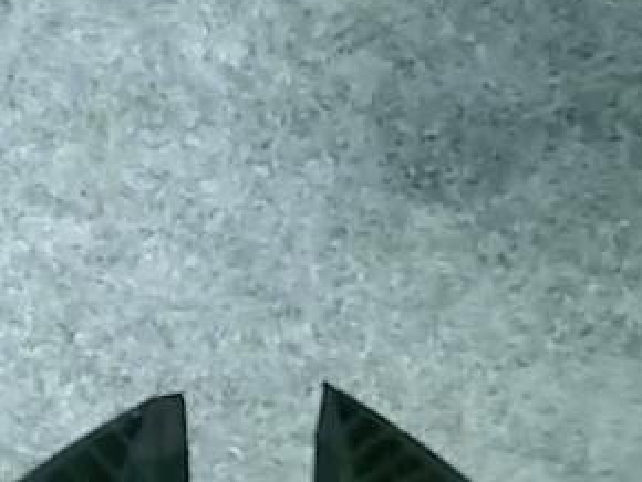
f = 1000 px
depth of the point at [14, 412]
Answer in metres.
0.195 metres
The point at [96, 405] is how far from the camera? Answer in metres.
0.195 metres
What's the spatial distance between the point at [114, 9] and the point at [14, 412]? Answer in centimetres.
8.2 centimetres
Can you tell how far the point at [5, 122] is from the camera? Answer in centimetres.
17.8 centimetres
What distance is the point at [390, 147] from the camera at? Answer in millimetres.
183 millimetres
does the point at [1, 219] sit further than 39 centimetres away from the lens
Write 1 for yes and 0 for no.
0
